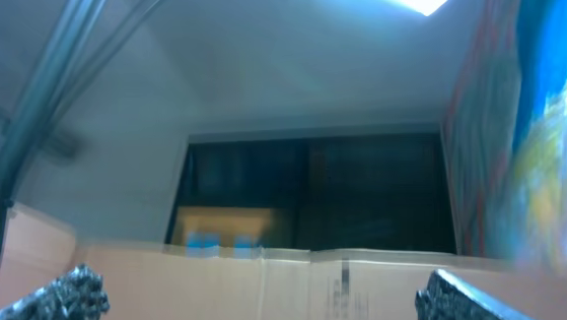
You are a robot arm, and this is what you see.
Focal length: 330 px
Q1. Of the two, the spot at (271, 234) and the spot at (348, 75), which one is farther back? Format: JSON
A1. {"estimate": "spot at (271, 234)"}

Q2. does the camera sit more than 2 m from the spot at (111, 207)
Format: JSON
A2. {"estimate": true}

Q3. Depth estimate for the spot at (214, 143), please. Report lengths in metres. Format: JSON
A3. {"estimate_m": 3.54}

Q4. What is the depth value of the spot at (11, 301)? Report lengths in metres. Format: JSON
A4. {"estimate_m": 0.98}

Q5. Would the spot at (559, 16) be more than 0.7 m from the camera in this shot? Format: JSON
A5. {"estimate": true}

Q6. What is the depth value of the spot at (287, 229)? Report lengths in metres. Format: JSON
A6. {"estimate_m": 2.94}

